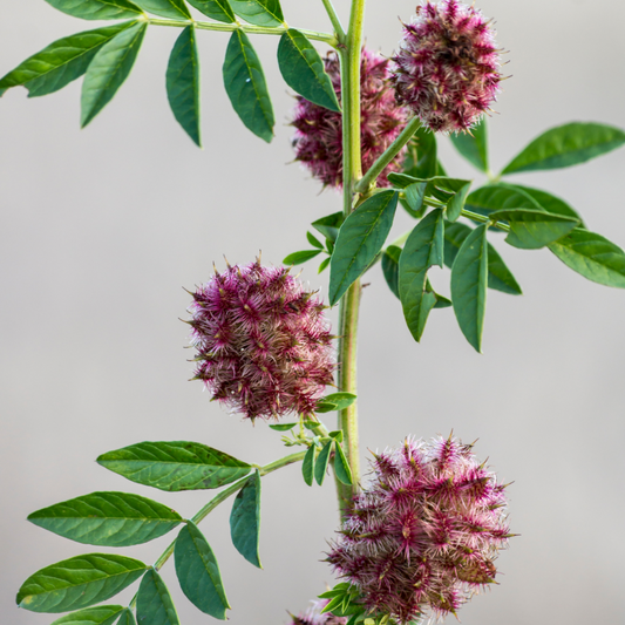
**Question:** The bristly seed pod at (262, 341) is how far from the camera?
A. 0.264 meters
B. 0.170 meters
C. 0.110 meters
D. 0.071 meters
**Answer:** B

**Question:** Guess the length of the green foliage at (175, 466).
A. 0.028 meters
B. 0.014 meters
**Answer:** A

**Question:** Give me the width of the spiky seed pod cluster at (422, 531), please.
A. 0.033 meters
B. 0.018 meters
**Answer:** A

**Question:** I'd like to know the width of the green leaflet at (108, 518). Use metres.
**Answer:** 0.010 meters.

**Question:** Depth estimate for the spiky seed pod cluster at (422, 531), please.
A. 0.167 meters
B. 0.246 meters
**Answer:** A

